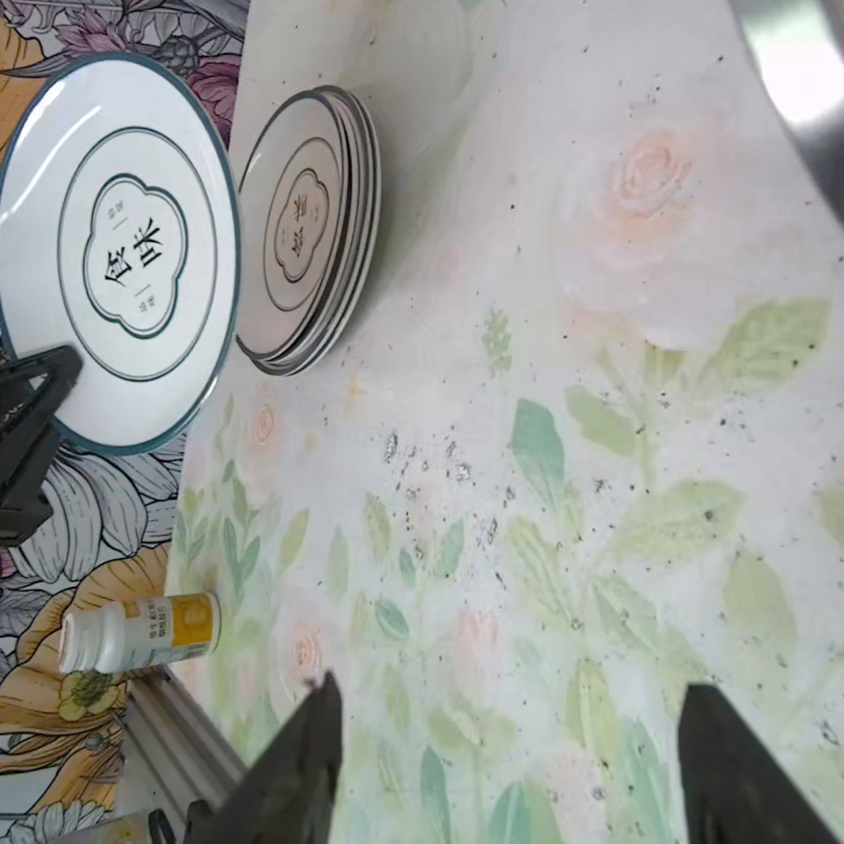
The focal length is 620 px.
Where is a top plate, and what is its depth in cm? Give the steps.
Position in the image: (115, 205)
Edges: (88, 60), (146, 450)
Span in pixels = √((146 − 88)² + (450 − 60)²) = 394 px
Physical span ≈ 18.1 cm
Depth = focal length × physical span / span in pixels = 620 × 18.1 / 394 = 28.5 cm
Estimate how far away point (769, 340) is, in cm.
23.0
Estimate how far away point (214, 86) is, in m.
0.722
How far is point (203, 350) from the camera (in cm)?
29.0
